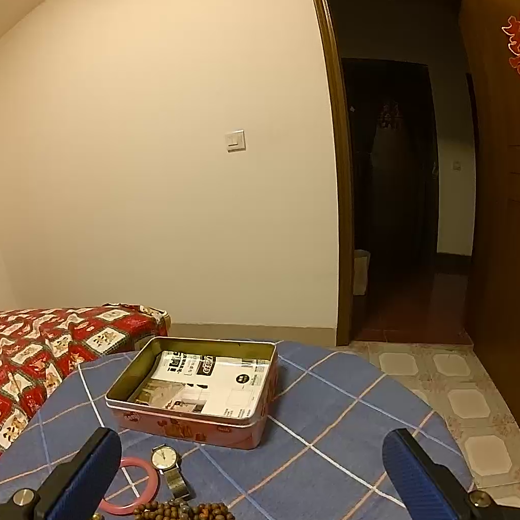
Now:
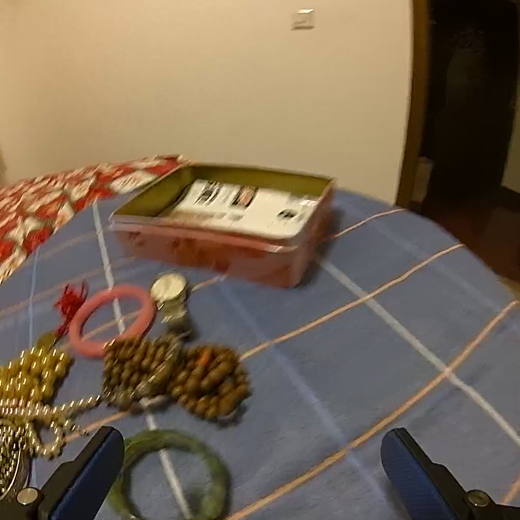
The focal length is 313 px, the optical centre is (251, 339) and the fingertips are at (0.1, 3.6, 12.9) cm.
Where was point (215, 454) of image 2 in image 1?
out of view
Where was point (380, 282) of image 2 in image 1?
[320, 430]
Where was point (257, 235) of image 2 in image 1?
[224, 418]
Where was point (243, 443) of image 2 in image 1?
out of view
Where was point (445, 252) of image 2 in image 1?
[370, 388]
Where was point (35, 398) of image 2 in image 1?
out of view
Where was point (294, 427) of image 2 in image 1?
out of view
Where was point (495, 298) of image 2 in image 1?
[411, 419]
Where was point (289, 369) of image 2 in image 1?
[262, 510]
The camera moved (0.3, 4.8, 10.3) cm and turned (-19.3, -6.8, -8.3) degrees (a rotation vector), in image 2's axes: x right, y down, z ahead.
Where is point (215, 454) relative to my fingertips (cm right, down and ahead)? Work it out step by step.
In image 1: out of view, so can't triangulate
Depth: about 15.7 cm
Right of the camera: about -1.9 cm
Down from the camera: about 6.0 cm
From the fingertips = (right, down, depth) - fingertips = (-1.9, 6.0, 15.7) - (0.1, 3.6, 12.9) = (-2.0, 2.4, 2.8) cm
Between the fingers? no
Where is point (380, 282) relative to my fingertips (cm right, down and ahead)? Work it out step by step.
In image 1: (320, 430)
Lens distortion: too large to triangulate
Depth: about 24.8 cm
Right of the camera: about 11.0 cm
Down from the camera: about -4.9 cm
From the fingertips = (right, down, depth) - fingertips = (11.0, -4.9, 24.8) - (0.1, 3.6, 12.9) = (10.9, -8.5, 11.9) cm
Between the fingers? no
